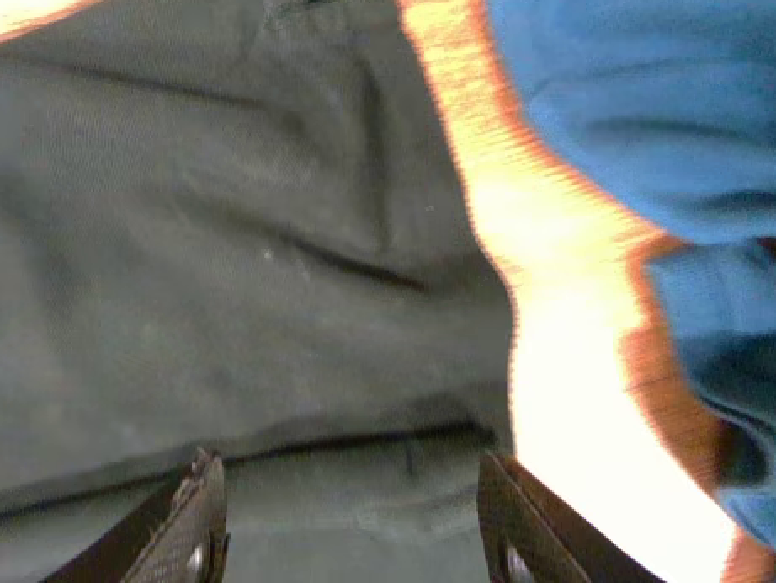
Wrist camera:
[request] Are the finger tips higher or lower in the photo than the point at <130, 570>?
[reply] Higher.
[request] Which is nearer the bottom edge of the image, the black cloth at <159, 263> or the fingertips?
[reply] The fingertips.
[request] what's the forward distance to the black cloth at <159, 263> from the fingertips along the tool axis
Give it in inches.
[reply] 3.3 in.
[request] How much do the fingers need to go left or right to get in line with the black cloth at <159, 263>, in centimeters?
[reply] 6.5 cm left.
